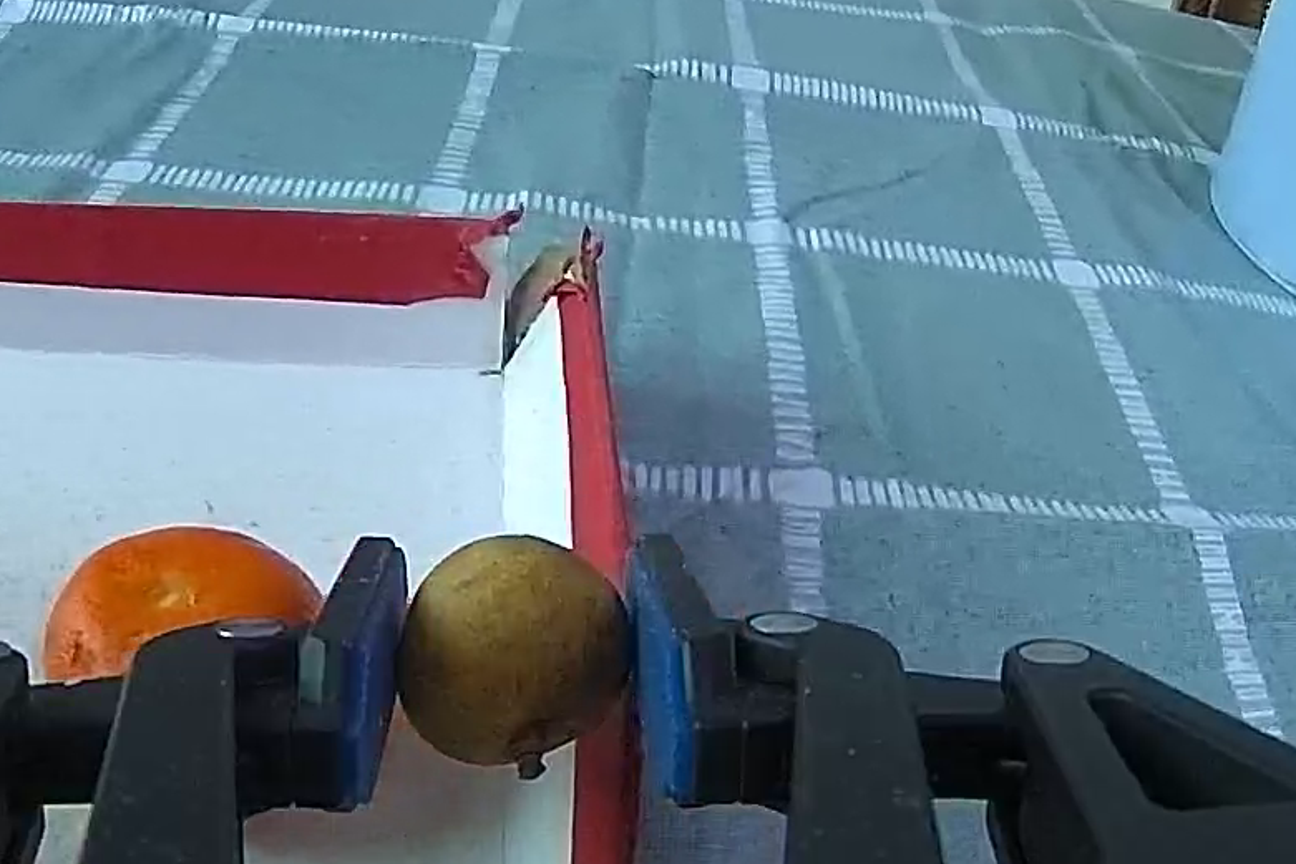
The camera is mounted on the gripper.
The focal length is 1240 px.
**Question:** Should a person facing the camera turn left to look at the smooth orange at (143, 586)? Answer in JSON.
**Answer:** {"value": "no"}

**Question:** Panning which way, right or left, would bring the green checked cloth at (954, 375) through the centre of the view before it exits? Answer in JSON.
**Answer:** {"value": "right"}

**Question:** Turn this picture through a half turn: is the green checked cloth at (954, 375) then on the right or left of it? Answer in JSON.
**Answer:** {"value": "left"}

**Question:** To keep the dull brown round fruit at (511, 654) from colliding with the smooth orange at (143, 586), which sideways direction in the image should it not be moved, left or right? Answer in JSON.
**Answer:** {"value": "left"}

